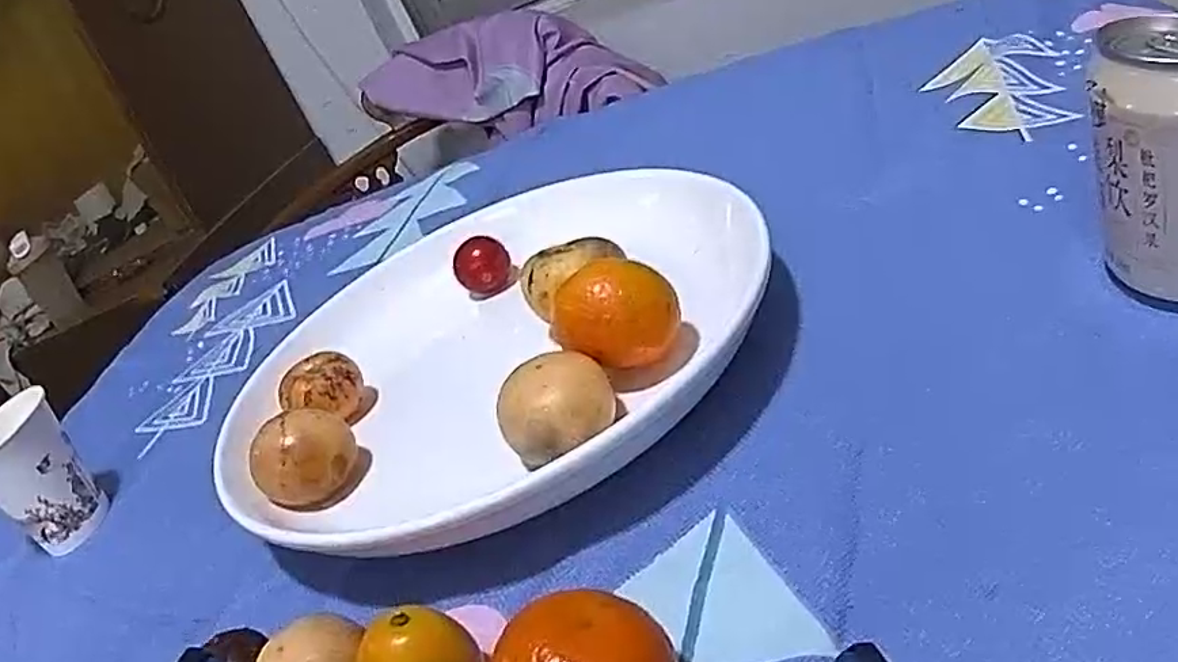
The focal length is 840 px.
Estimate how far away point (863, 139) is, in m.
0.408
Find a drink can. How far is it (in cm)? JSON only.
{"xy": [1174, 96], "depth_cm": 18.4}
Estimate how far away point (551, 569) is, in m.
0.269
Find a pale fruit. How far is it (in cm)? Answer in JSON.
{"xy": [314, 647], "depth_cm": 24.0}
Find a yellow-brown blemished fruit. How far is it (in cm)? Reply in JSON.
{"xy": [555, 403], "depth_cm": 27.8}
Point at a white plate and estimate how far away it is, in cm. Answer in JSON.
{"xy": [443, 482], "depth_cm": 32.2}
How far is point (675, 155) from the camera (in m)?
0.482
